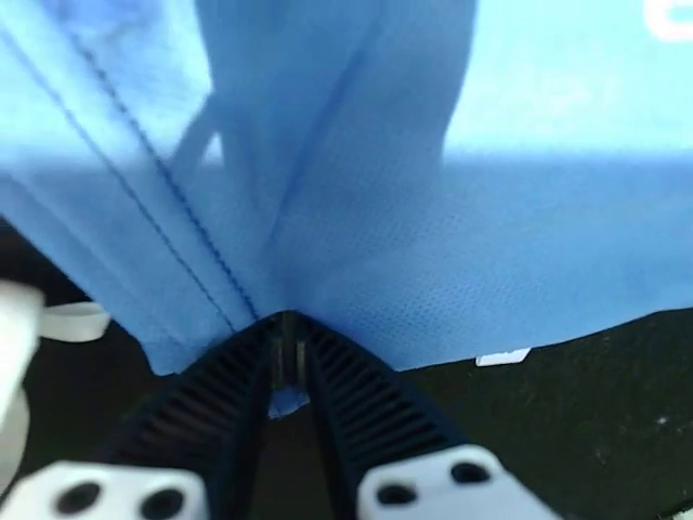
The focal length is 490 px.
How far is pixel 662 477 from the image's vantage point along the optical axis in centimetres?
18.5

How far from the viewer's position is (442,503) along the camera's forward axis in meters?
0.071

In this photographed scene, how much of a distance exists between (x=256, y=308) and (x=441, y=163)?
5.7 centimetres

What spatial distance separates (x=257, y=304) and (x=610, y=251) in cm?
9.1

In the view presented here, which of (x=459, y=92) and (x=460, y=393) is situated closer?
(x=459, y=92)

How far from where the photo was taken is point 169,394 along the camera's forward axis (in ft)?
0.308

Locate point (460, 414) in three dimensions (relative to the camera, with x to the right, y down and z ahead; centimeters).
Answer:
(3.9, 5.1, 15.4)

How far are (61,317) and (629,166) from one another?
0.434ft

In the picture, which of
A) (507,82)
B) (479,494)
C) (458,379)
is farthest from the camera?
(458,379)

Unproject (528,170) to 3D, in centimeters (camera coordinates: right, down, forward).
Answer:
(4.5, -1.9, 11.4)

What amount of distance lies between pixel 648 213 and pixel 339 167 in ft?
0.253

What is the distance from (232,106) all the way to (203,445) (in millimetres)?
62

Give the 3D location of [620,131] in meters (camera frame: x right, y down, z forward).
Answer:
(0.063, -0.026, 0.109)

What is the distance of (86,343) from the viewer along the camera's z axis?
0.117m

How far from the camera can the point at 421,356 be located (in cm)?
13.4

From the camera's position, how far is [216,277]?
0.383 ft

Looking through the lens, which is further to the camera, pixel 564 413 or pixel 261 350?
pixel 564 413

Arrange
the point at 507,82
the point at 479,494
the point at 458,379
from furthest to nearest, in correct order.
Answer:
the point at 458,379
the point at 507,82
the point at 479,494

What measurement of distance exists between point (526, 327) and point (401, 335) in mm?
34

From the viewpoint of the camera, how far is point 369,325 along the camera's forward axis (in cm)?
12.9

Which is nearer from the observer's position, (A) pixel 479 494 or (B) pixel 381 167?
(A) pixel 479 494

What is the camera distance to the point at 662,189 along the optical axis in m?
0.117

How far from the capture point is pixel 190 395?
3.72 inches
